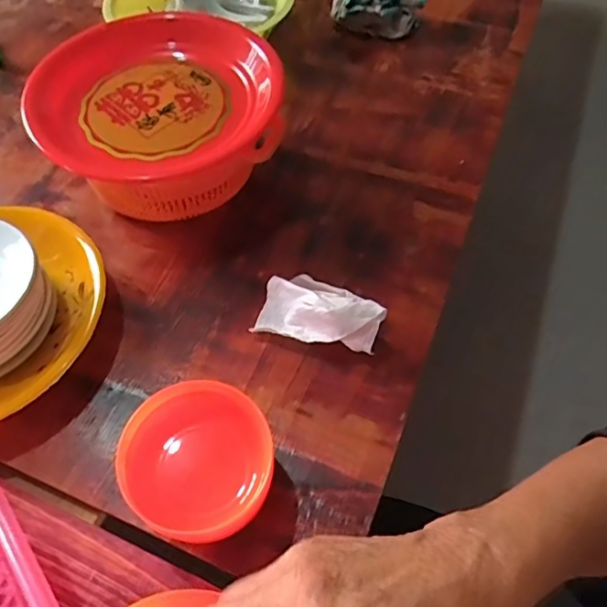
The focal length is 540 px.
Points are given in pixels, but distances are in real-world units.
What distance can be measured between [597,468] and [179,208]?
1.392ft

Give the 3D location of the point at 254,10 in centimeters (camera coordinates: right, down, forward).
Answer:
(-6.5, -38.8, 72.2)

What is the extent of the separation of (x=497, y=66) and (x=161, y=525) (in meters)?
0.695

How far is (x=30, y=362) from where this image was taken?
47.2 cm

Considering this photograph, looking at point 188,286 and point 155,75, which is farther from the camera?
point 155,75

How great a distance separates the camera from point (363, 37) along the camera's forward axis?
2.490 feet

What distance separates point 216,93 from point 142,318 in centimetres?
25.2

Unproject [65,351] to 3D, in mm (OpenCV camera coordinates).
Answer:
(-204, 41, 454)

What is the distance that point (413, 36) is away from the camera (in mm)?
746

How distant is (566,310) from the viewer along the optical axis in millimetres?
1406

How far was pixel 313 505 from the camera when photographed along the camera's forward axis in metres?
0.412

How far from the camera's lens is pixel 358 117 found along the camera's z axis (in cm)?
65.8

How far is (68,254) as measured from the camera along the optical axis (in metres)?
0.518

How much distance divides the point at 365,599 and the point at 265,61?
534 millimetres

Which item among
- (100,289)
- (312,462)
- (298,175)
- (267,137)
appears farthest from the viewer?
(298,175)

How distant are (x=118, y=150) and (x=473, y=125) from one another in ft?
1.367

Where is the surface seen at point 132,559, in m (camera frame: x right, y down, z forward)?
(-0.125, 0.188, 0.386)

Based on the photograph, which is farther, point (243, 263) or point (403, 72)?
point (403, 72)

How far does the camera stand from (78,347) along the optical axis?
44.5 centimetres

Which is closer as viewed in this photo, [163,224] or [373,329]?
[373,329]

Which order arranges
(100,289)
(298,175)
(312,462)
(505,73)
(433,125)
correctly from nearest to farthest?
(312,462) → (100,289) → (298,175) → (433,125) → (505,73)

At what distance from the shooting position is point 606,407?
4.560 ft

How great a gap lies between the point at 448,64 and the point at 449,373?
0.417 m
